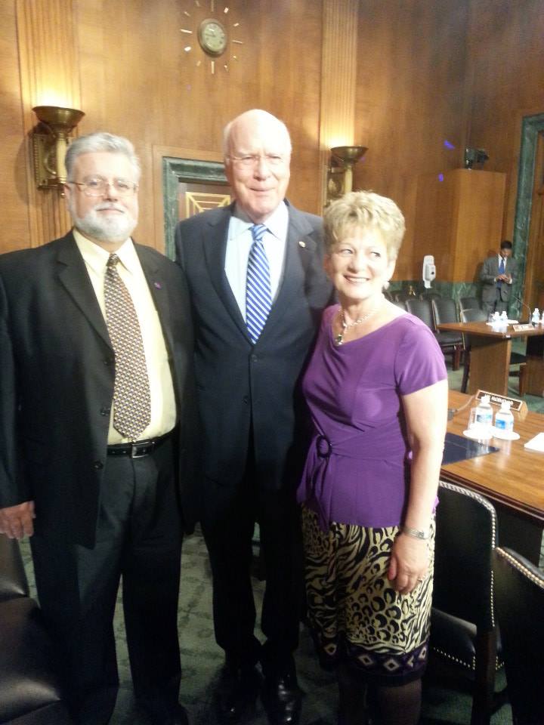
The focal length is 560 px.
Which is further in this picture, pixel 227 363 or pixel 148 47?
pixel 148 47

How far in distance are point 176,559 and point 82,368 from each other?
0.71 m

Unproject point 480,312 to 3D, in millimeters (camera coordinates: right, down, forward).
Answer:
(2486, -600, 6637)

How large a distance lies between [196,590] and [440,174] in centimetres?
782

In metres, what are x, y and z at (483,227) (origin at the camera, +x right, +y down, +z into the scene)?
(3.31, -2.12, 8.72)

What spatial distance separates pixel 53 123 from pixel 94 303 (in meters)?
4.24

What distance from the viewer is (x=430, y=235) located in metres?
8.73

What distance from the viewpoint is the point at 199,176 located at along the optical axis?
6.20m

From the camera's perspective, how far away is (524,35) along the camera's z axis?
8180 millimetres

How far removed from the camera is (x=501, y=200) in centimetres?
876

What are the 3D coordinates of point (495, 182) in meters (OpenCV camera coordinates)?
(3.48, -2.81, 8.66)

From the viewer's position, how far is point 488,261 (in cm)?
824

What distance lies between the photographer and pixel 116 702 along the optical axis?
189 cm

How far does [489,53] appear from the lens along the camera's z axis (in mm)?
8594

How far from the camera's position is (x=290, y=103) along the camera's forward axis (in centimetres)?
679

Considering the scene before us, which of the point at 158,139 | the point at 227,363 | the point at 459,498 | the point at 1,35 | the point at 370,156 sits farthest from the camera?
the point at 370,156

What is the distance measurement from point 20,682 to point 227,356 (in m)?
0.99

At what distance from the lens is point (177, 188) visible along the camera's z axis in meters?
6.15

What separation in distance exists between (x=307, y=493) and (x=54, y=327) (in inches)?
32.0

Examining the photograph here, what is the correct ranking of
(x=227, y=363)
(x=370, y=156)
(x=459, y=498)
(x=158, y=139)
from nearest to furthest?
1. (x=459, y=498)
2. (x=227, y=363)
3. (x=158, y=139)
4. (x=370, y=156)

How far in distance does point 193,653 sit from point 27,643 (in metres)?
0.82

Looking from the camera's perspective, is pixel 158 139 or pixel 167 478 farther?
pixel 158 139

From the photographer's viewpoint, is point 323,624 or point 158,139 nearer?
point 323,624
